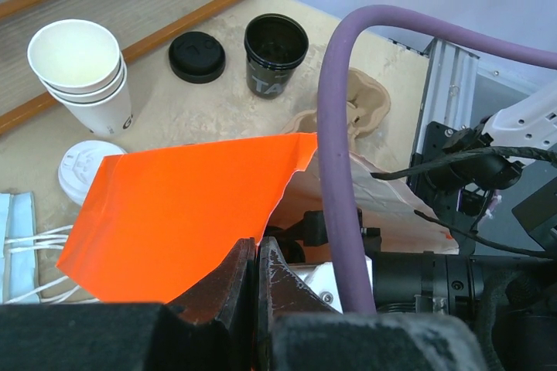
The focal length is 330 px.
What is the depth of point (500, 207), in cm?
54.9
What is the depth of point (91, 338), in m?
0.03
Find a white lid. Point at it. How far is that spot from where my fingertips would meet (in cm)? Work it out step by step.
Where the fingertips would meet: at (258, 244), depth ≈ 14.8 cm
White lid: at (85, 154), depth ≈ 42.9 cm
Forward = object depth − fingertip depth = 42.9 − 14.8 = 28.1 cm
Right of the fingertips ≈ -24.0 cm
Down from the fingertips ≈ -6.9 cm
Straight-line distance = √(forward² + right² + down²) = √(28.1² + (-24.0)² + (-6.9)²) = 37.6 cm
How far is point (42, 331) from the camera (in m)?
0.03
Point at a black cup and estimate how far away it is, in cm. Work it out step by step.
Pixel: (276, 42)
Edge pixels: (247, 56), (305, 56)
Span in pixels = 305 − 247 = 58 px
Actual span ≈ 7.9 cm
Distance from the camera = focal length × actual span ÷ span in pixels = 330 × 7.9 ÷ 58 = 44.9 cm
